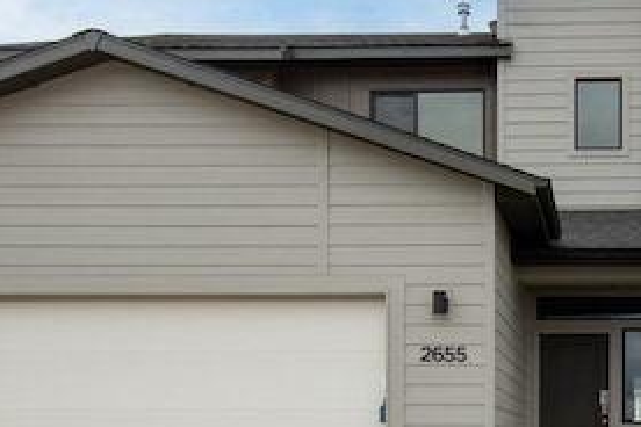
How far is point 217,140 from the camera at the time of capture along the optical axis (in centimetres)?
1304

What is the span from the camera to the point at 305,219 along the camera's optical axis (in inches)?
508

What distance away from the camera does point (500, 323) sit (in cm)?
1315

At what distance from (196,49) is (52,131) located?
181 inches

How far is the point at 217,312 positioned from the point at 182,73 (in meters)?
2.30

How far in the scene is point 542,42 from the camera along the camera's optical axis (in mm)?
16535

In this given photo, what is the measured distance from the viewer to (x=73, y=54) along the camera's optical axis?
12.8m

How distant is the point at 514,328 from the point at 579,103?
10.9 feet

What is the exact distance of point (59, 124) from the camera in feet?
43.4

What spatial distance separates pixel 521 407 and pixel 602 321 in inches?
60.2

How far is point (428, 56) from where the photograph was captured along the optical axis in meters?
16.6

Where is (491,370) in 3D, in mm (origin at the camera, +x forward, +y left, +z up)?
(12504, -1582, -1452)

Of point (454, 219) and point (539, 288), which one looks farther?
point (539, 288)

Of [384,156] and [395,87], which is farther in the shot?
[395,87]

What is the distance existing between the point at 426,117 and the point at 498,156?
1116 mm

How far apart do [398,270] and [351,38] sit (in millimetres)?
5569

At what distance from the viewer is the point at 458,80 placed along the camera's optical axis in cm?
1704

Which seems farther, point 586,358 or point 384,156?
point 586,358

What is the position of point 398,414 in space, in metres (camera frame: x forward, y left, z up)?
(12.58, -0.72, -1.87)

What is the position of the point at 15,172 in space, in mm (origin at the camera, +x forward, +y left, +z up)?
(13244, 2922, 385)

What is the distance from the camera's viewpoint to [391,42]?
1697cm
